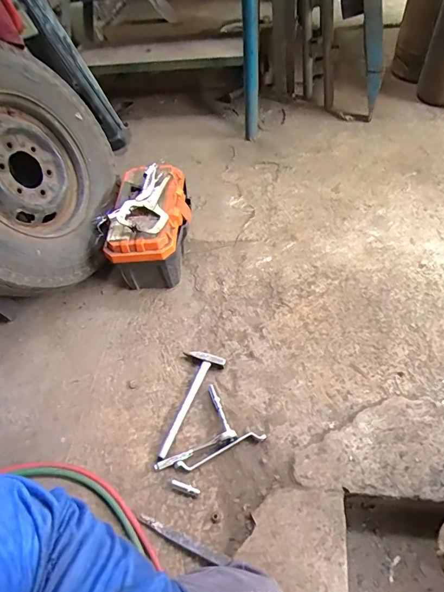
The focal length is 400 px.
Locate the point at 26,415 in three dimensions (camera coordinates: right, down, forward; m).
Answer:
(-0.500, 0.304, 1.013)

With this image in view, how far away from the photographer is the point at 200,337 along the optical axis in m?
1.134

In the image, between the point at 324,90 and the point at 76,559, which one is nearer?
the point at 76,559

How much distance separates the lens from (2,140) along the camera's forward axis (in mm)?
1018

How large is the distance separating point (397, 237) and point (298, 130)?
2.607 ft

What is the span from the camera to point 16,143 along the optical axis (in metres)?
1.057

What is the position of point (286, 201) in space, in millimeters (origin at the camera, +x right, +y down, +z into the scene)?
(239, -347, 1463)

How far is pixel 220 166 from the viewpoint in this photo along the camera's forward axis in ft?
5.460

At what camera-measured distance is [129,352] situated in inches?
43.80

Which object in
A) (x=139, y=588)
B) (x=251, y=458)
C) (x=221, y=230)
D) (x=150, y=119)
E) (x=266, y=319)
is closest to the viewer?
(x=139, y=588)

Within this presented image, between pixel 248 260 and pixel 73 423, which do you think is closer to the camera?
pixel 73 423

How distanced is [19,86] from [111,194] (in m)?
0.372

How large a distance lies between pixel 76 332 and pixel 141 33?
6.086ft

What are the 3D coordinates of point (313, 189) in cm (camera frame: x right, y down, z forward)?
(34.5, -40.3, 149.8)

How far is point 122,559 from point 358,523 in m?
0.738

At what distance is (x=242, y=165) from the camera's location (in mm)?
1640

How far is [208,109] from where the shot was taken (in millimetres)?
2113

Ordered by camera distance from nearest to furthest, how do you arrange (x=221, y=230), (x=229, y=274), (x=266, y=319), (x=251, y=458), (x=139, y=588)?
(x=139, y=588), (x=251, y=458), (x=266, y=319), (x=229, y=274), (x=221, y=230)

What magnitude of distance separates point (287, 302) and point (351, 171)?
687 mm

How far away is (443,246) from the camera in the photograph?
124.0 cm

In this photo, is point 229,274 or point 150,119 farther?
point 150,119

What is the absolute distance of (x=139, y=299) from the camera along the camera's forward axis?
1241mm

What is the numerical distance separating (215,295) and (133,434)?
0.472 metres
